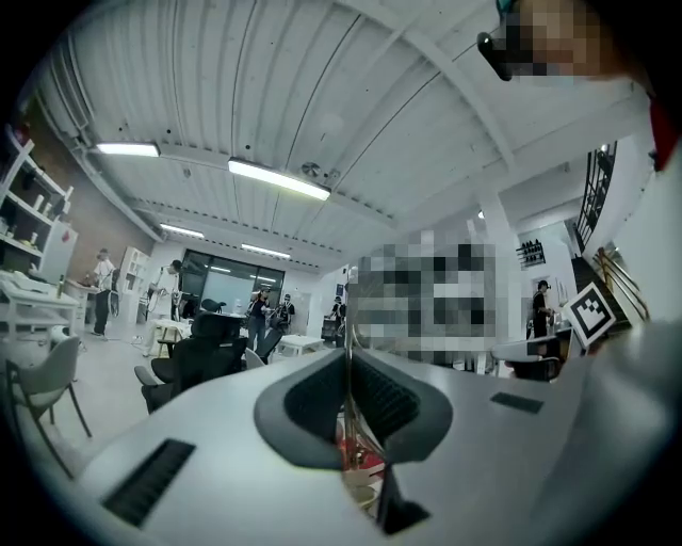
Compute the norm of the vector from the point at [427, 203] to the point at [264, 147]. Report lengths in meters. Somewhere around 2.283 meters.
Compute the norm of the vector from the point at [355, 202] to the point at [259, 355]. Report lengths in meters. Somewhere around 2.445 meters.
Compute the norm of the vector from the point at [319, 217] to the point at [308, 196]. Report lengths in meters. Somewhere around 0.533 meters.
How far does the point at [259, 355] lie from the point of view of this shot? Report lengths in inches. 64.3 inches, roughly.
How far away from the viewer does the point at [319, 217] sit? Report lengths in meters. Roughly 2.814 meters from the viewpoint.
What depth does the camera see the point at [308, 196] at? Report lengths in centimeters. The depth is 231.6 centimeters.
